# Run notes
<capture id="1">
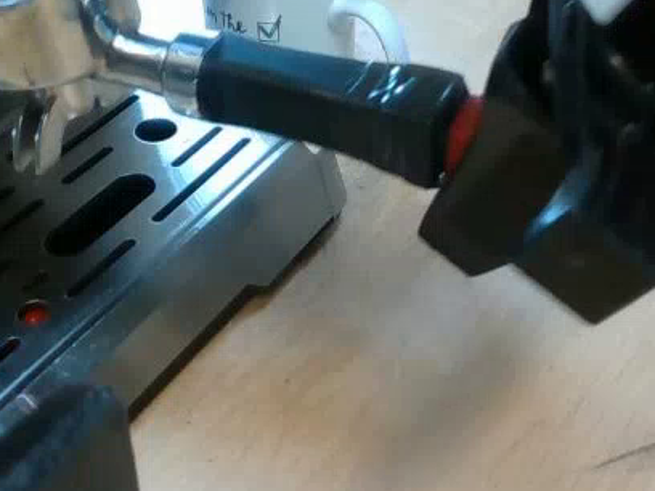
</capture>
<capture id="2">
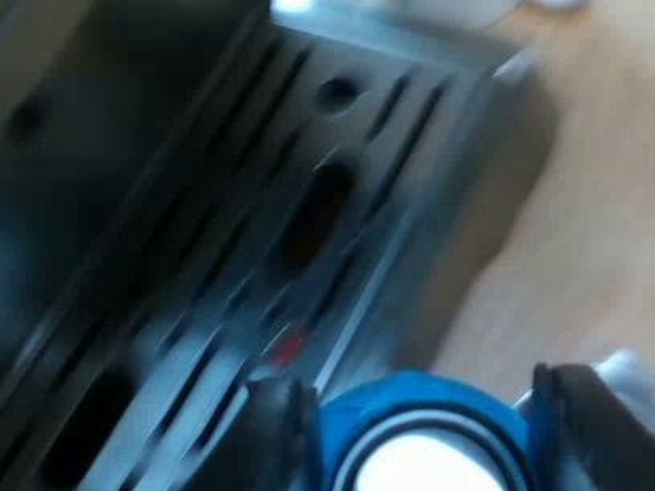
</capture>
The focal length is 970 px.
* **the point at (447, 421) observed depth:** 10.7 cm
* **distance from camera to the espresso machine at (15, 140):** 34.3 cm
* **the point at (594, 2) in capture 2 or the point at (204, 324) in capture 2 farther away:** the point at (594, 2) in capture 2
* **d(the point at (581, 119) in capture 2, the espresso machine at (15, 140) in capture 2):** 23.2 cm
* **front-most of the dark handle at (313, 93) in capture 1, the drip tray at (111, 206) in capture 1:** the dark handle
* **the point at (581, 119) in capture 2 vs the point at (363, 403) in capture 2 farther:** the point at (581, 119) in capture 2
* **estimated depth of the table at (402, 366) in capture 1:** 42.3 cm
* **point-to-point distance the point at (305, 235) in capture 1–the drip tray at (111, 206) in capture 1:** 8.8 cm
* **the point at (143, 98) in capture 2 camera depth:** 38.7 cm
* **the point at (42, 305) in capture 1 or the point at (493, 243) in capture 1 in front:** the point at (493, 243) in capture 1
